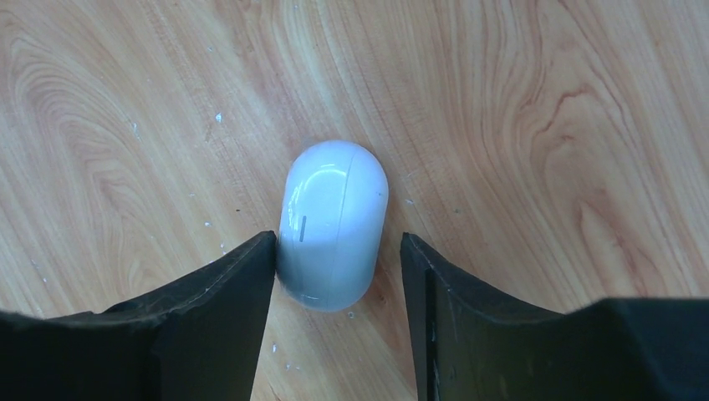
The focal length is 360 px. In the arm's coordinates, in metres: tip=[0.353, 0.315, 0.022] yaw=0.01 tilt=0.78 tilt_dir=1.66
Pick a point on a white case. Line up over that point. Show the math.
White case: pixel (334, 220)
Spot straight below the gripper: (336, 241)
Error right in the image ≈ 0.001 m
Error up in the image ≈ 0.012 m
Image right, in the arm's axes = (cos(yaw), sin(yaw)) = (cos(0.01), sin(0.01)) = (1.000, 0.010)
Image up, in the arm's axes = (-sin(yaw), cos(yaw)) = (-0.010, 1.000)
Move = error right × image right + error up × image up = 0.001 × (1.000, 0.010) + 0.012 × (-0.010, 1.000) = (0.001, 0.012) m
New position = tip + move = (0.353, 0.315) + (0.001, 0.012) = (0.354, 0.327) m
Length of the move = √(0.001² + 0.012²) = 0.012 m
Lined up before moving (within 0.02 m)? 0.012 < 0.02, so yes
